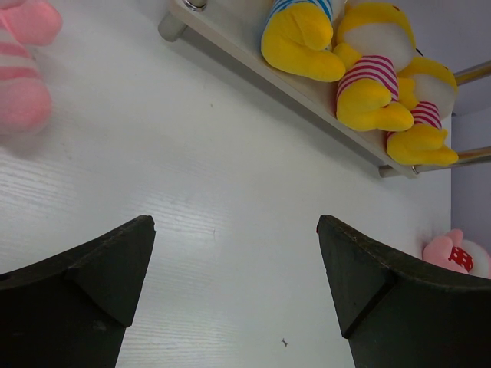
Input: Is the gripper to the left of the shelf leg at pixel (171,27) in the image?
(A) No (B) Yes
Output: A
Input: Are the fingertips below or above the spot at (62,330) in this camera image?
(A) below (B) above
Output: B
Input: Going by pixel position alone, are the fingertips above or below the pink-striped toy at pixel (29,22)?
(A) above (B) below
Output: B
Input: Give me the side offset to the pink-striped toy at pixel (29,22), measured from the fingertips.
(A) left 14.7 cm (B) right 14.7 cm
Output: A
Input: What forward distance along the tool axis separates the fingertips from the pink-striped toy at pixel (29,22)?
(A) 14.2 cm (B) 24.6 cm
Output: A
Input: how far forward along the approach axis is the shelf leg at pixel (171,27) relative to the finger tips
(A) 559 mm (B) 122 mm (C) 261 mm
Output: C
